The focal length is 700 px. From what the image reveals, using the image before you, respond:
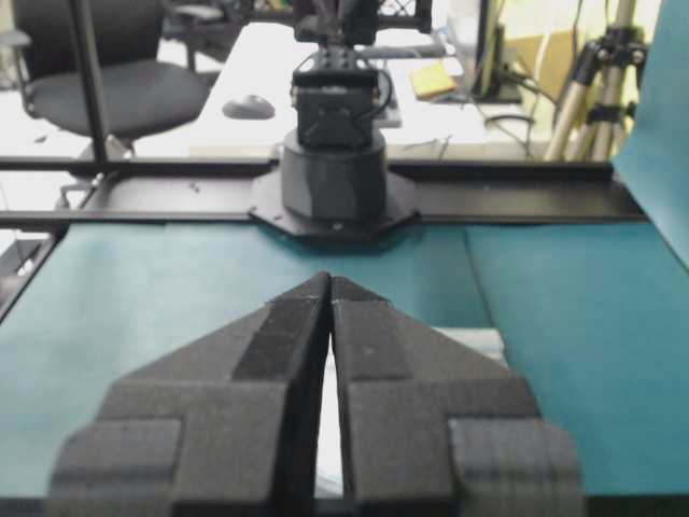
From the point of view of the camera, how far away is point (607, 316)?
0.640 m

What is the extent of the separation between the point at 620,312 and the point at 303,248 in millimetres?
318

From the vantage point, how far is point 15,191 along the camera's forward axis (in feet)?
2.818

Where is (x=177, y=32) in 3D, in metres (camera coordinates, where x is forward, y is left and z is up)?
(2.426, 0.564, 0.815)

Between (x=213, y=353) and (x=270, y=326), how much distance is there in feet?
0.049

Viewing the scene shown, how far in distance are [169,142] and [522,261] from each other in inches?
50.48

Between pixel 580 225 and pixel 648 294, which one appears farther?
pixel 580 225

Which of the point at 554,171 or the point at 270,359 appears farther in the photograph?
the point at 554,171

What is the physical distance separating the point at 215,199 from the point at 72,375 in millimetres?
324

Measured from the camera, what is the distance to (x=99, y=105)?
0.902 m

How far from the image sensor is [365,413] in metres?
0.082

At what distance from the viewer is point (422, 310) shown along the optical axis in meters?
0.644

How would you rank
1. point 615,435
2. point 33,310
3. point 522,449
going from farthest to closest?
point 33,310 → point 615,435 → point 522,449

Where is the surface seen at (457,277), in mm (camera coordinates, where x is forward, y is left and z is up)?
(692, -116, -9)

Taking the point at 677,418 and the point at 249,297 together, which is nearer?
the point at 677,418

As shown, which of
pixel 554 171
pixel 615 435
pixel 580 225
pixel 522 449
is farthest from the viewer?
pixel 554 171

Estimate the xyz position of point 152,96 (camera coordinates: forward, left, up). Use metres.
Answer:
(1.887, 0.505, 0.463)

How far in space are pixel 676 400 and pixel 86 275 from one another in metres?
0.544

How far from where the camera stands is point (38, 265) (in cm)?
70.7

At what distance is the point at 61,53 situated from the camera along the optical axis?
2044 millimetres

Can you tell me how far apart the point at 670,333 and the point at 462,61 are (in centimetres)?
100.7

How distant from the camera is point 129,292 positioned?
669mm

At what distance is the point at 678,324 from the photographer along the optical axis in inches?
24.78
